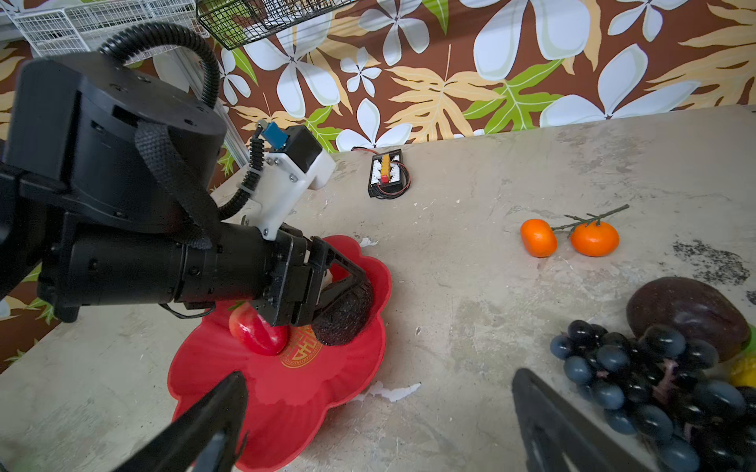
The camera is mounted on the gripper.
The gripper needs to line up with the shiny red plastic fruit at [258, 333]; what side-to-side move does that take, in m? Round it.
left by 0.14 meters
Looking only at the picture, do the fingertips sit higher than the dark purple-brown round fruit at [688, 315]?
no
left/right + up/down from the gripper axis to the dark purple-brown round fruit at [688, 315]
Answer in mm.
right by 224 millimeters, down by 46 millimeters
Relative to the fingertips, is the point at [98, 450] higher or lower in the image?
lower
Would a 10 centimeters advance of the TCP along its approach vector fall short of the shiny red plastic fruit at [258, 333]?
yes
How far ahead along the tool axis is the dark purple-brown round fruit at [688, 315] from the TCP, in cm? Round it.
8 centimeters
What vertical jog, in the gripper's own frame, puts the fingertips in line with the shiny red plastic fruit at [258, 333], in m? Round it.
down by 0.15 meters
